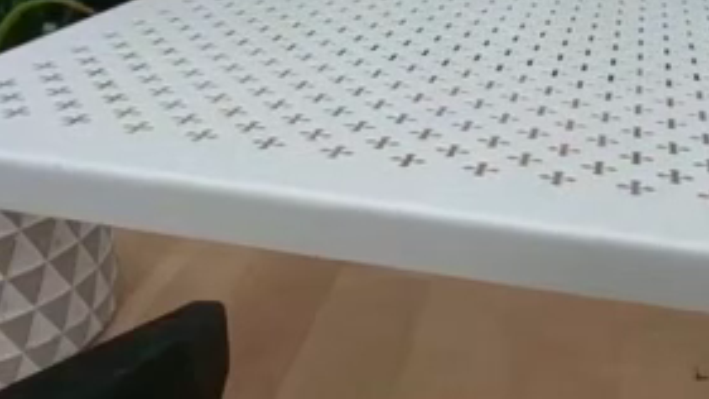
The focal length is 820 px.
[INFO] point (341,349) camera depth: 0.369 m
[INFO] point (74,266) camera depth: 0.334 m
[INFO] point (180,21) camera depth: 0.277 m
[INFO] point (510,170) camera depth: 0.168 m
[INFO] point (662,172) camera depth: 0.165 m
